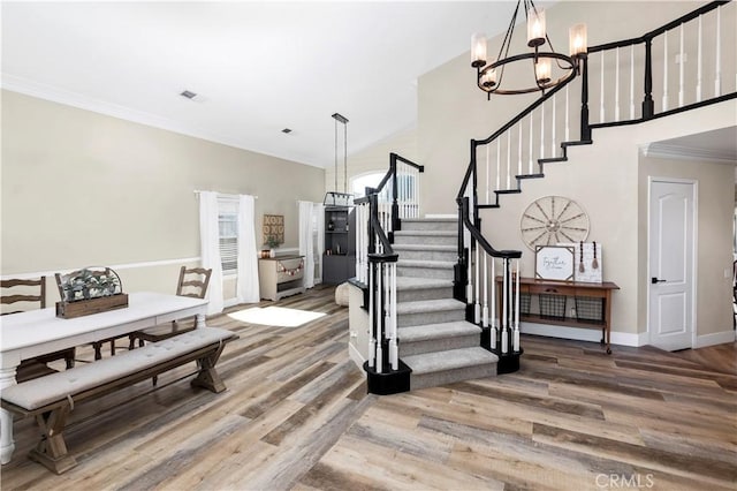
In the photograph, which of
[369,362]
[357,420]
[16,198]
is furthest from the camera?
[16,198]

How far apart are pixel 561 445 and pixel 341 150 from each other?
7364 millimetres

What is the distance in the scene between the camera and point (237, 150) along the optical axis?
6.69 meters

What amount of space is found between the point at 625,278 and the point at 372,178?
631 cm

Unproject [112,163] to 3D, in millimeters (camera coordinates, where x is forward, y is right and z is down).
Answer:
(4766, -3456, -1110)

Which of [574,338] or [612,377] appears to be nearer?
[612,377]

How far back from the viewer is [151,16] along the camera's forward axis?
11.0ft

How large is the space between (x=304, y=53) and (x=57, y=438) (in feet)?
14.4

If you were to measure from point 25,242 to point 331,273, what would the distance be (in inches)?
227

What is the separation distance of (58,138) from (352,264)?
5.71 metres

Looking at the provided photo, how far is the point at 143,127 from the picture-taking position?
16.8ft

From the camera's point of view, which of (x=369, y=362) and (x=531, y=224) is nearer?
(x=369, y=362)

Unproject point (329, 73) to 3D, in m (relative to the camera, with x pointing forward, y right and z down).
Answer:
(5.02, -0.55, -2.45)

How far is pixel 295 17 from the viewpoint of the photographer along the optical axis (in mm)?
3779

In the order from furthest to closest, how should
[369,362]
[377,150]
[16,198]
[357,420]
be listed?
[377,150] > [16,198] > [369,362] > [357,420]

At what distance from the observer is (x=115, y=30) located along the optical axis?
11.3 feet

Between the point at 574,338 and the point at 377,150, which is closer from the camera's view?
the point at 574,338

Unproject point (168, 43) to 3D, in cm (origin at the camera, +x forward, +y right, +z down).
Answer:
(373, -211, -213)

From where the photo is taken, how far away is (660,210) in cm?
430

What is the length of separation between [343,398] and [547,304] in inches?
121

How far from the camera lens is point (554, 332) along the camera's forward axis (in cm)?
454

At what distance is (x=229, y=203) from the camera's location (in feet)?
21.6

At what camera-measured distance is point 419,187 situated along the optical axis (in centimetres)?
650
